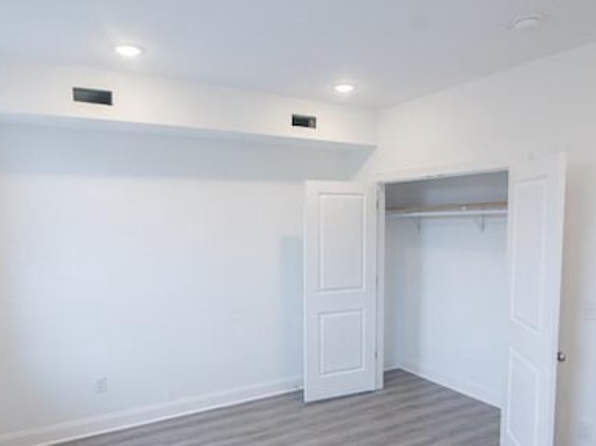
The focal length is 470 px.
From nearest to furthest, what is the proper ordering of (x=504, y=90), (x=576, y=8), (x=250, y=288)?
(x=576, y=8) < (x=504, y=90) < (x=250, y=288)

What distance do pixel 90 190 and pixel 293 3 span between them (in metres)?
2.25

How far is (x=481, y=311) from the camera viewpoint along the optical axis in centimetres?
429

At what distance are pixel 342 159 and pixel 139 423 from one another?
3163 millimetres

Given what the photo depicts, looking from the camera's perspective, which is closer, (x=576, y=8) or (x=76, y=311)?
(x=576, y=8)

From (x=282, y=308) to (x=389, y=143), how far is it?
6.22 ft

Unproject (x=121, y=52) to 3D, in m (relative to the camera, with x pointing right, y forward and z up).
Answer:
(-1.11, 3.11, 1.07)

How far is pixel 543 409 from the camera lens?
8.66 feet

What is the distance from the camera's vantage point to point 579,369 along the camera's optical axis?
2.88m

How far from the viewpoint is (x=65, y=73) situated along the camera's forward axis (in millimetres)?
3323

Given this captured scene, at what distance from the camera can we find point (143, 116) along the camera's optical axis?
356 centimetres

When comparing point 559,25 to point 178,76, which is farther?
point 178,76

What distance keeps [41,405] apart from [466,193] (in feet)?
13.3

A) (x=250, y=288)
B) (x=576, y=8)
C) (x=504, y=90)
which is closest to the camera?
(x=576, y=8)

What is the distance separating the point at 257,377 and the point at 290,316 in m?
0.67

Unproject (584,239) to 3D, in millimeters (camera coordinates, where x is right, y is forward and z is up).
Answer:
(1768, 2873, -107)

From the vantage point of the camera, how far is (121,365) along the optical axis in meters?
3.85

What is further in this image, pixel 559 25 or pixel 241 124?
pixel 241 124

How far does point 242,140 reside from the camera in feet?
14.2

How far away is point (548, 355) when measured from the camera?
2639mm

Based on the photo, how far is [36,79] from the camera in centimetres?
324

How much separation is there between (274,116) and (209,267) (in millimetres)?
1434

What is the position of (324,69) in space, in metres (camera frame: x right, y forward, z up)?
(0.19, 3.44, 1.08)
